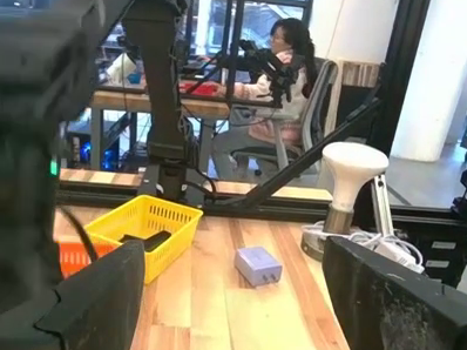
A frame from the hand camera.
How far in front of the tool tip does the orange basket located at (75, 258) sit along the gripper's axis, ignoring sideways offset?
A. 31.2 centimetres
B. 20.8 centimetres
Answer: A
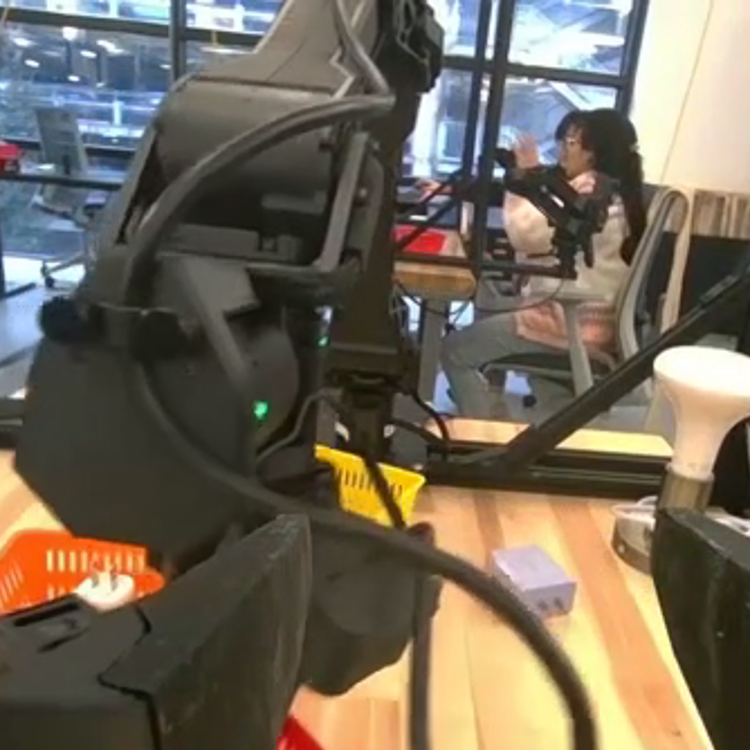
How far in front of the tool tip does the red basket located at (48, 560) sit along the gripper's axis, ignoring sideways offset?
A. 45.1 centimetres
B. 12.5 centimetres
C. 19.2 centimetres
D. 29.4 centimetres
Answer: D
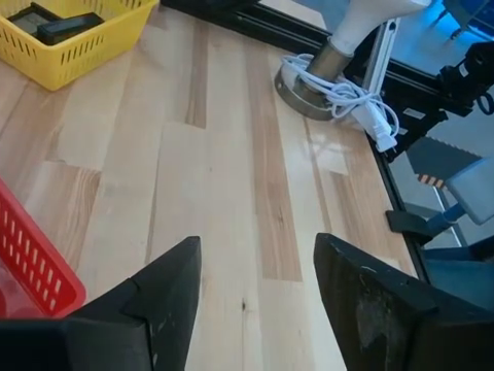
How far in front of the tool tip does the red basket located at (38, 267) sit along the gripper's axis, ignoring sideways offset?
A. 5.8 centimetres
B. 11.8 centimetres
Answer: A
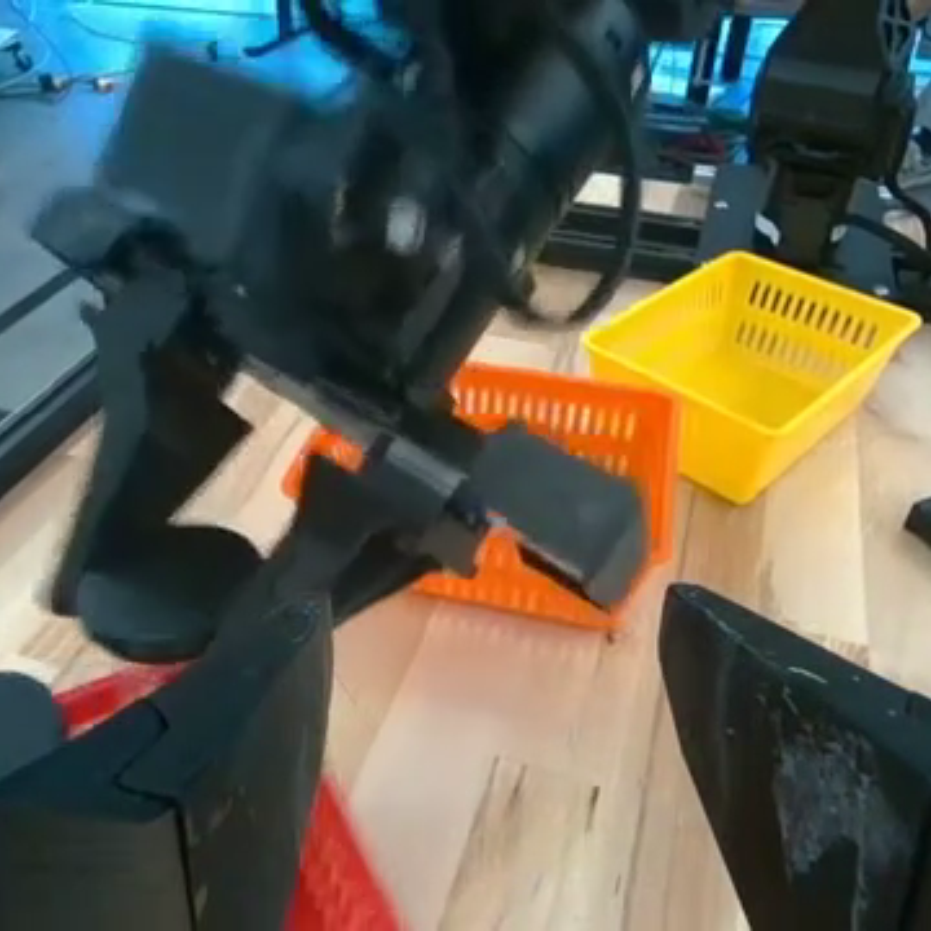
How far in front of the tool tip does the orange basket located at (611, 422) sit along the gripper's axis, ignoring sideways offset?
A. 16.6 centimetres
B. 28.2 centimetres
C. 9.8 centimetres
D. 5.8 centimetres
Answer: B
